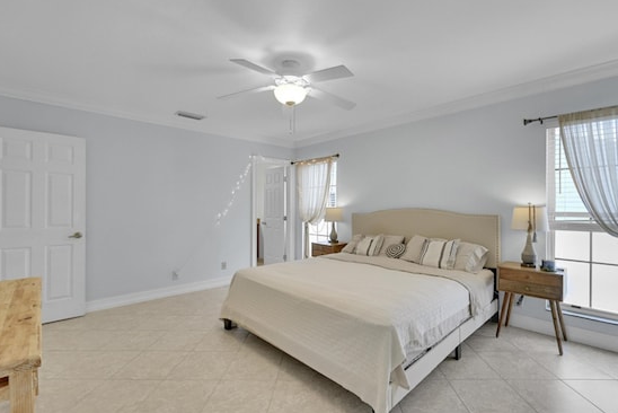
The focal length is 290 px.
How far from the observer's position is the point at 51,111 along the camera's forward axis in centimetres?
357

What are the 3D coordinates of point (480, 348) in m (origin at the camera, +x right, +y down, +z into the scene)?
(1.58, 1.29, 2.58)

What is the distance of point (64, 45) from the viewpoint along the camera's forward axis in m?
2.44

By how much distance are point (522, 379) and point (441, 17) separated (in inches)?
104

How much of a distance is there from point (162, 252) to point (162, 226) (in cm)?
36

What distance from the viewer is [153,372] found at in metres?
2.35

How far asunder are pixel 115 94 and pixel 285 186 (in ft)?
9.66

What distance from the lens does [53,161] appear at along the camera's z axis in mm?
3458

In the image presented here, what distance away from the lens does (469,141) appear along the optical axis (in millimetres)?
3344

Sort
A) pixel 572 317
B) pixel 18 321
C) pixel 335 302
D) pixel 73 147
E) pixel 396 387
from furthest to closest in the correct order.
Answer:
1. pixel 73 147
2. pixel 572 317
3. pixel 335 302
4. pixel 396 387
5. pixel 18 321

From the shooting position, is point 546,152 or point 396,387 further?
point 546,152

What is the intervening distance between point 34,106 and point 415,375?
15.1 ft

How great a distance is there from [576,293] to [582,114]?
1.70 m

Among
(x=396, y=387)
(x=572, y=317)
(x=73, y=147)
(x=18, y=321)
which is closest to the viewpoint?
(x=18, y=321)

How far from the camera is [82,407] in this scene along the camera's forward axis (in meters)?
1.98

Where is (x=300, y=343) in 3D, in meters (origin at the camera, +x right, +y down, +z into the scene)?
(-0.05, 1.02, 2.20)

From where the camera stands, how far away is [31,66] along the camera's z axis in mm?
2812

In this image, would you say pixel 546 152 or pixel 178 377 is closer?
pixel 178 377

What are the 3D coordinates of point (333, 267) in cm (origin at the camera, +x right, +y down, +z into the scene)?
(28, 66, 316)

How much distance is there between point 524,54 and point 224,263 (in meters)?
4.59

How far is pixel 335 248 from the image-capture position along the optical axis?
180 inches

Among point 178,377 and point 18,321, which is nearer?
point 18,321

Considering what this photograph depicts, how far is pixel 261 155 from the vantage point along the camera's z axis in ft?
17.3
